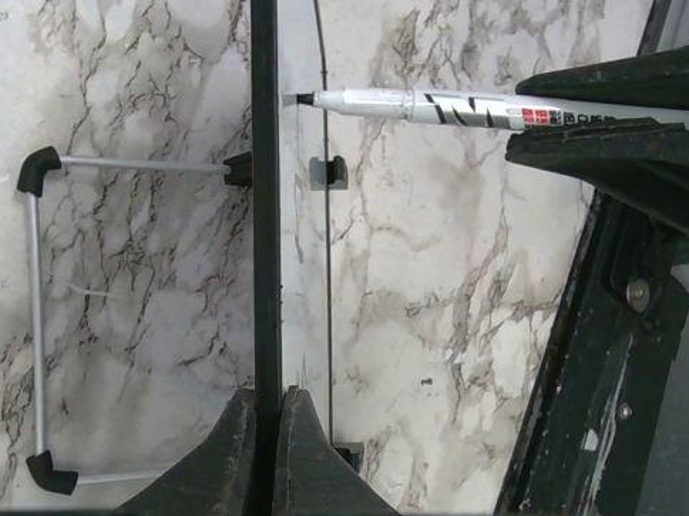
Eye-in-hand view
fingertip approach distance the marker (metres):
0.083
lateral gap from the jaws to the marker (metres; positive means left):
-0.062
